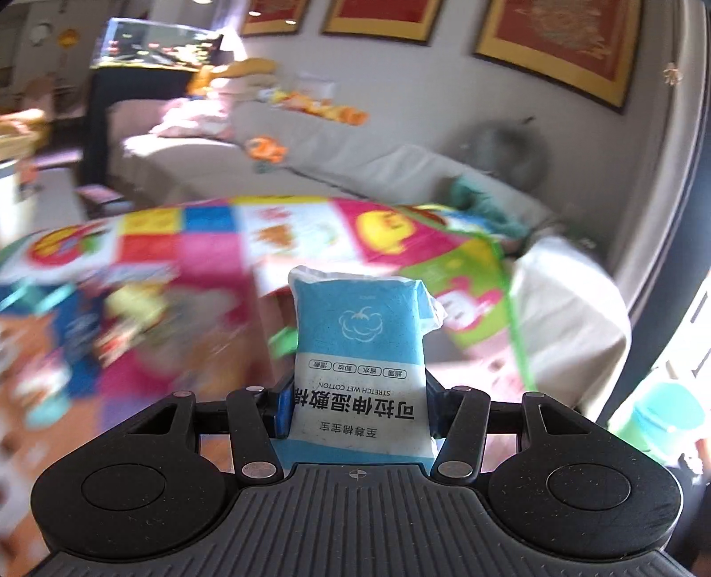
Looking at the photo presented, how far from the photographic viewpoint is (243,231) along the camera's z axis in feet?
1.65

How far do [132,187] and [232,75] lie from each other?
0.95 meters

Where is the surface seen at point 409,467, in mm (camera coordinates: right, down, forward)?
(11, 37, 62)

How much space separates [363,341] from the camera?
5.00 inches

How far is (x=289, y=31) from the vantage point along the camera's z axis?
62.99 inches

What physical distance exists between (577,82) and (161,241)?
4.817 feet

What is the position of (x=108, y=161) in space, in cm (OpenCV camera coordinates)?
(-156.7, -82.9, 153.9)

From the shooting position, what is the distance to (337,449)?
0.10m

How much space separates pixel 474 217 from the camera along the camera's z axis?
89.4 cm

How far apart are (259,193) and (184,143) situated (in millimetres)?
702

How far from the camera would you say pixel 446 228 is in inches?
26.39

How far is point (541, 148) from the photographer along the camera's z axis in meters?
1.05

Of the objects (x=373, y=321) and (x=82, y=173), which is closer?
(x=373, y=321)

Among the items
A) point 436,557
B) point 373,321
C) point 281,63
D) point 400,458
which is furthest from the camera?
point 281,63

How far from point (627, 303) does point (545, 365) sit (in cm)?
42.3

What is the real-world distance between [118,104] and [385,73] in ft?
5.24

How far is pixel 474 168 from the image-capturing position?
1136 mm

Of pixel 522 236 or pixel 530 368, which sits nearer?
pixel 530 368

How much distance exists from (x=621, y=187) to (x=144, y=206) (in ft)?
6.35

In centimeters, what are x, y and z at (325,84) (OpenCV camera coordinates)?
(-17.0, -113.5, 154.8)

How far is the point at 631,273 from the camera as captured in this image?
0.65m

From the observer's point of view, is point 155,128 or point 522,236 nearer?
point 522,236

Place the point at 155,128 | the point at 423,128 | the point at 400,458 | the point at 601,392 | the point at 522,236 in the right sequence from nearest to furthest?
the point at 400,458 < the point at 601,392 < the point at 522,236 < the point at 423,128 < the point at 155,128
